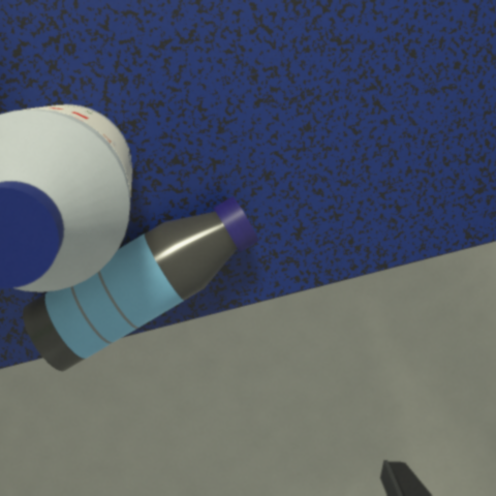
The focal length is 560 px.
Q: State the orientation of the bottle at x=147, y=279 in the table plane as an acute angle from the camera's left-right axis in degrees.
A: 29 deg
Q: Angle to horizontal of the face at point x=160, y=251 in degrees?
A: 38 deg
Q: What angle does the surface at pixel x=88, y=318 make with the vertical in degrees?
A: 81 deg
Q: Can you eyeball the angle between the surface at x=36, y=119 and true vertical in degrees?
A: 32 deg
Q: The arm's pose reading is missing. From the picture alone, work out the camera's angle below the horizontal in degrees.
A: 71 deg
